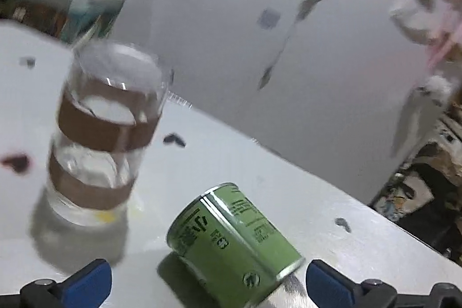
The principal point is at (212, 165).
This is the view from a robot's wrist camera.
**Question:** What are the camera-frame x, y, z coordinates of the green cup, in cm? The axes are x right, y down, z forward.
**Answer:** (1.6, 4.5, 22.0)

